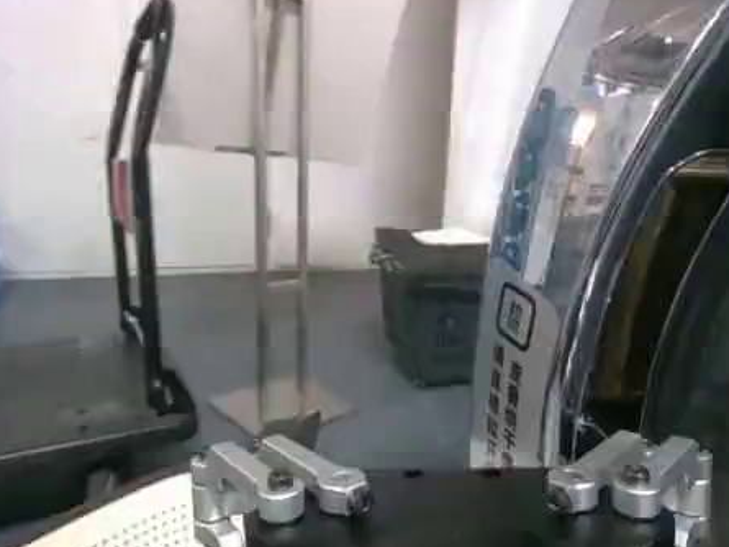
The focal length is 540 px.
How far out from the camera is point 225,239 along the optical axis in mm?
3127

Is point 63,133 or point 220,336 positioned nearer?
point 220,336

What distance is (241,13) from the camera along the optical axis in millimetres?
1253

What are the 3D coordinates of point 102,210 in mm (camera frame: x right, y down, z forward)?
(-1325, -318, 2901)

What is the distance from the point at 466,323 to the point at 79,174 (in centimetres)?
222.9

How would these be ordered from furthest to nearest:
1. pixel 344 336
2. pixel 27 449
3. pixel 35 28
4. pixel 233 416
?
pixel 35 28 > pixel 344 336 > pixel 233 416 > pixel 27 449

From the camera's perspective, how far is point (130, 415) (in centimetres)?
99.8

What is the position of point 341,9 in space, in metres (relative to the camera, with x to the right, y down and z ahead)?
(-0.054, -0.652, 1.369)

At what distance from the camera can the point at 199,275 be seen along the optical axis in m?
3.11

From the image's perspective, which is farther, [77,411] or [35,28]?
[35,28]

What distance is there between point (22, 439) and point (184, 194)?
223.4 cm

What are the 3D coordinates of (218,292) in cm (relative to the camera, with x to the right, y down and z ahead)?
(-72.4, 9.6, 279.9)

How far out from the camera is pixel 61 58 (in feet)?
9.01

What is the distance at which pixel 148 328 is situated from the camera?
953 mm

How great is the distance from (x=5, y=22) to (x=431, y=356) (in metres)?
2.52

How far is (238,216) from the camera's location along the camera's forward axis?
10.267 feet

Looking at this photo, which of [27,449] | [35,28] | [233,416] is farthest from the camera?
[35,28]

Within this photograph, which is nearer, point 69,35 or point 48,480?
point 48,480

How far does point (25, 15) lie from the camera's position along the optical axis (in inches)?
105.26

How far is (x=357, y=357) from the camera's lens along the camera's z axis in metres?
1.85

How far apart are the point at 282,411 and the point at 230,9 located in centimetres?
96.9

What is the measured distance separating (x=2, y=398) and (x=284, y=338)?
1082 mm

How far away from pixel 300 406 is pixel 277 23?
957 mm
